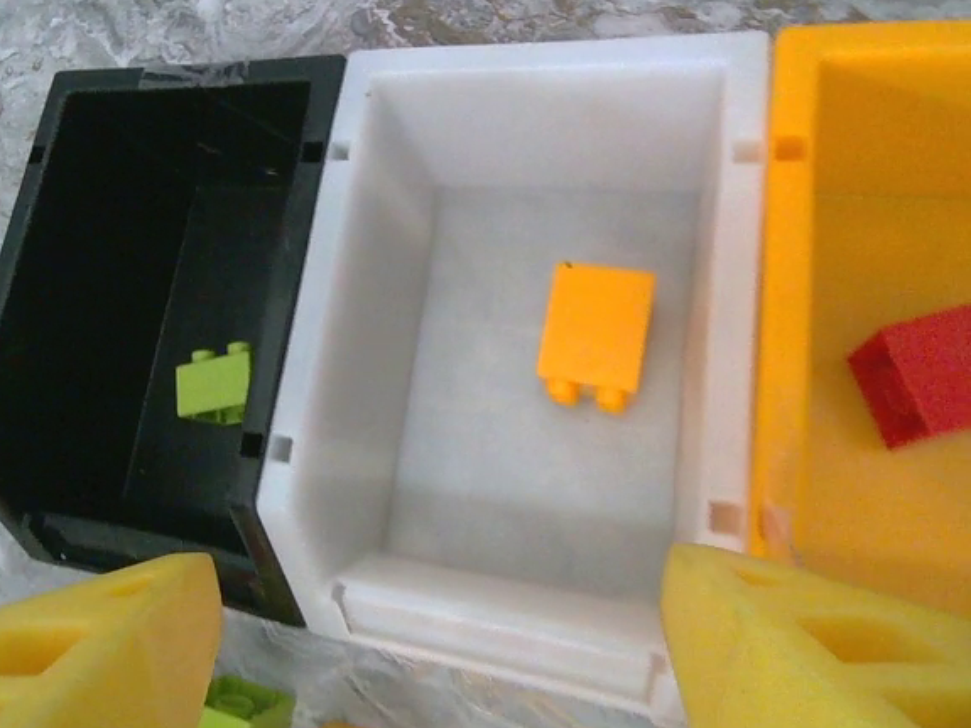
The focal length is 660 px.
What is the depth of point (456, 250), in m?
0.262
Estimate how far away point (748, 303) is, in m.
0.154
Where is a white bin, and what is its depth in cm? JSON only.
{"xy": [539, 63], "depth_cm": 18.6}
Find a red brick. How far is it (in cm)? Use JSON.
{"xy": [919, 374], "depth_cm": 17.7}
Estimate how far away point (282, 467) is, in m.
0.179
